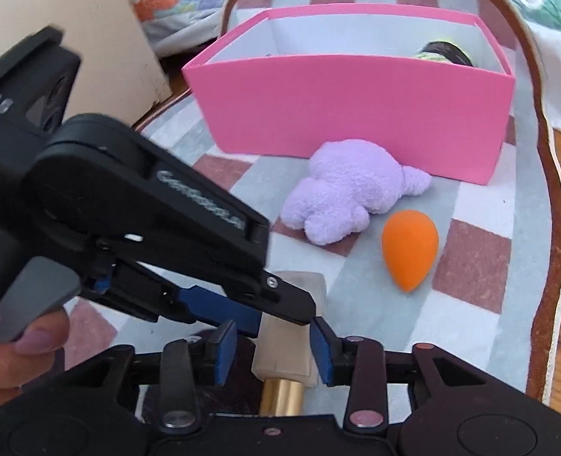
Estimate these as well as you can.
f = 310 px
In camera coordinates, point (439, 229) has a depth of 23.0 centimetres.
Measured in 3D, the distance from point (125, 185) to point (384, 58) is 20.1 centimetres.
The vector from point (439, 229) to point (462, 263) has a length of 3.4 centimetres.
